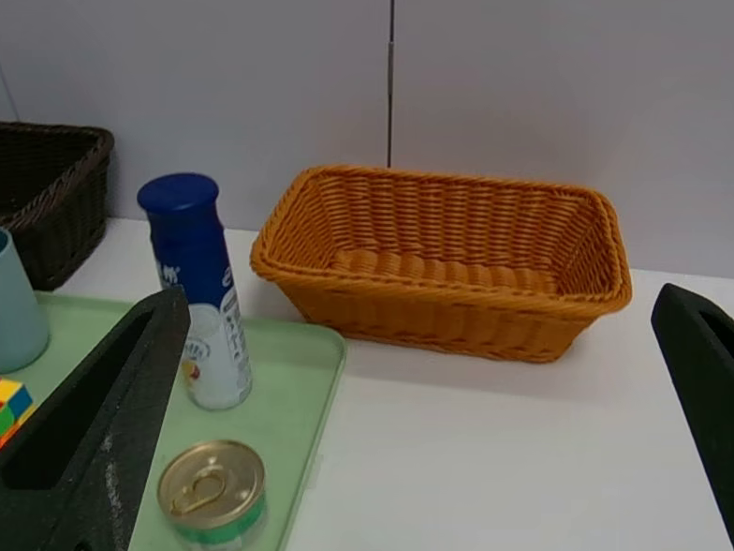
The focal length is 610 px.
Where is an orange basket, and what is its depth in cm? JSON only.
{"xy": [440, 261], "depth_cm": 60.9}
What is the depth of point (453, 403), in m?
0.481
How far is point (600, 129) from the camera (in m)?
0.538
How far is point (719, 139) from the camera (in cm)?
52.5
